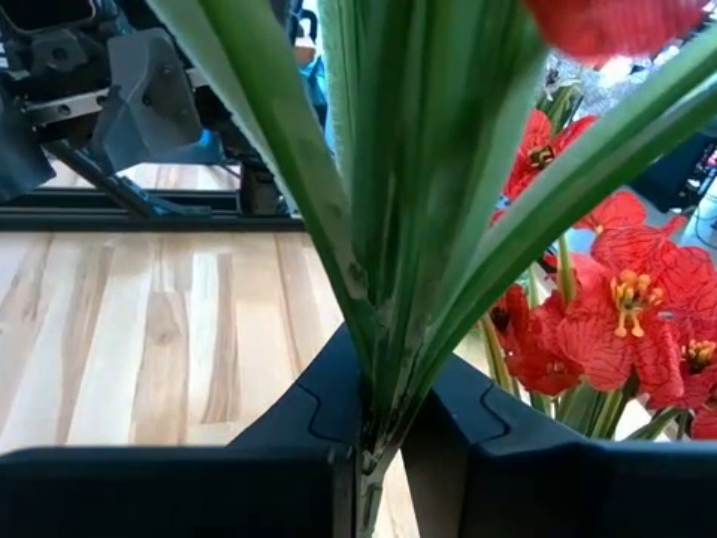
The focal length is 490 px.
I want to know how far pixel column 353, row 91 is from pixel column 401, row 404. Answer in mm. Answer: Straight line: 51mm.
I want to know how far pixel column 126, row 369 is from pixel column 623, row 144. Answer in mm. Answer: Straight line: 438mm.
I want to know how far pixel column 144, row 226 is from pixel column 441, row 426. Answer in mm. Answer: Straight line: 584mm.
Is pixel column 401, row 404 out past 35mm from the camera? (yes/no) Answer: yes
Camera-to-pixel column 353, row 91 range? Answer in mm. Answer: Looks like 69mm.
